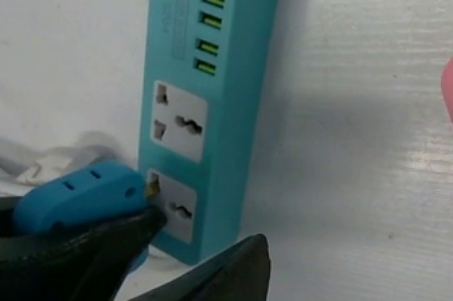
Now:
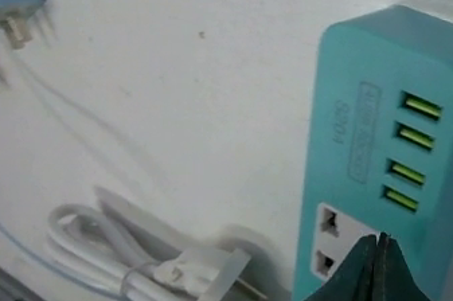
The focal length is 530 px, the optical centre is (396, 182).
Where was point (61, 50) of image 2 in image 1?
out of view
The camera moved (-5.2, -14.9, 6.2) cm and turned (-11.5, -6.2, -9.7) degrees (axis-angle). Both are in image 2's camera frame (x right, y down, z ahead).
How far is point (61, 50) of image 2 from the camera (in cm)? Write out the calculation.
Same point in image 1: out of view, so can't triangulate
Depth ≈ 28.9 cm
